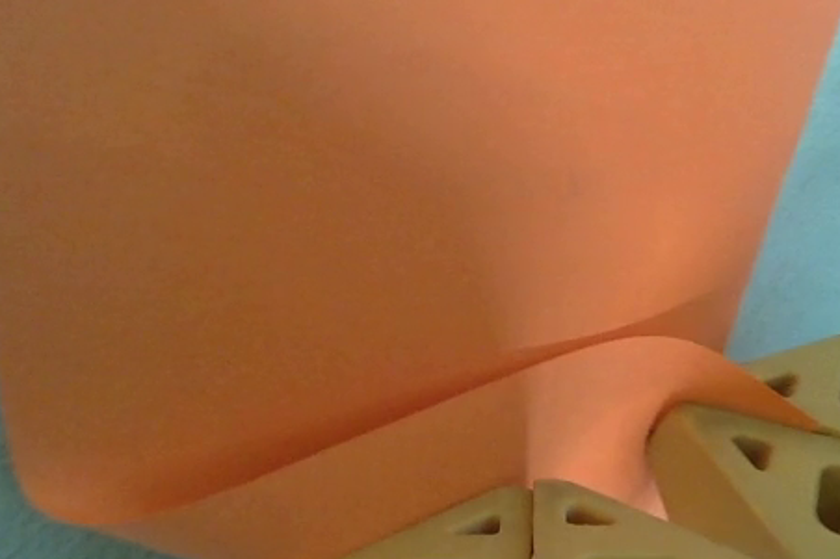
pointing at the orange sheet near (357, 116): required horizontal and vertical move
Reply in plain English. Aligning the claw with the orange sheet near (357, 116) in the tool frame takes 0.014 m left and 0.056 m up.
